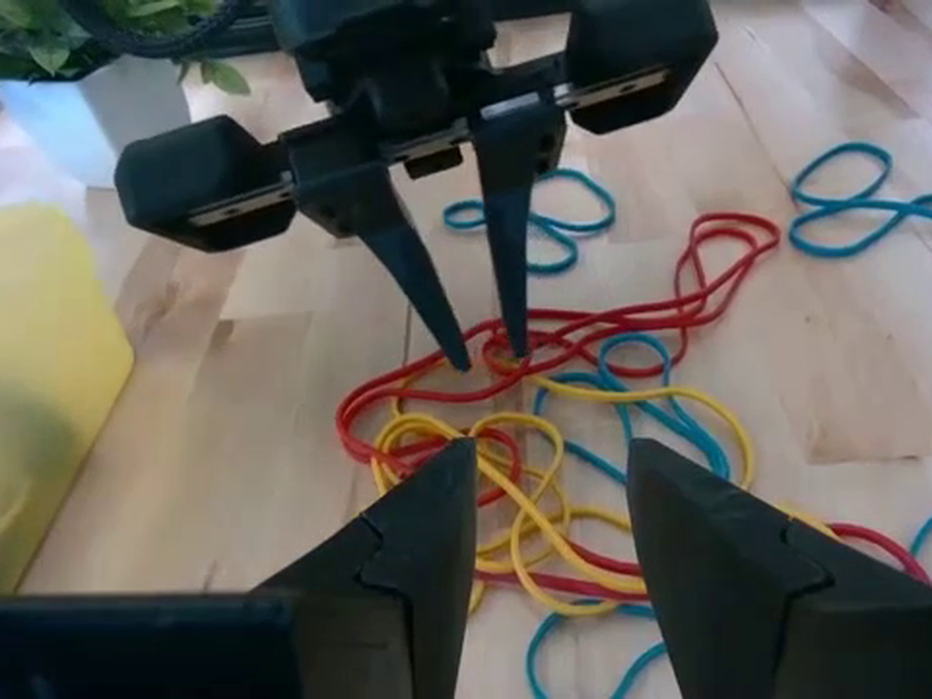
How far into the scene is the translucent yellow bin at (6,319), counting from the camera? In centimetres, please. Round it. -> 19
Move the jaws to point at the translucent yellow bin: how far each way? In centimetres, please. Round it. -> left by 16 and up by 0
